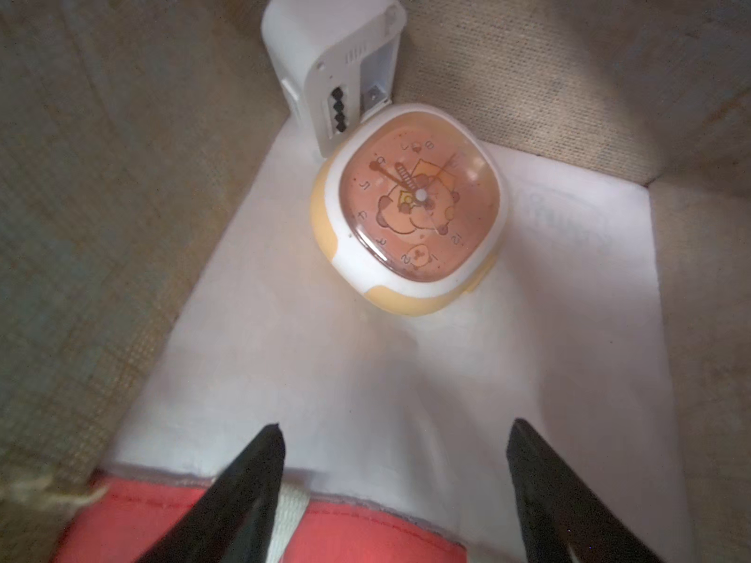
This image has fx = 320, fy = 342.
In the tool frame, the up-or-down offset from the tool line to the white digital clock @ (335, 64) is 10.3 cm up.
To bring the tool in line with the yellow-and-white alarm clock @ (418, 214), nudge it right.
From the hand's current position, the white digital clock @ (335, 64) is to the left.
Judging by the wrist camera, the tool tip reaches alignment with the yellow-and-white alarm clock @ (418, 214) by moving up.
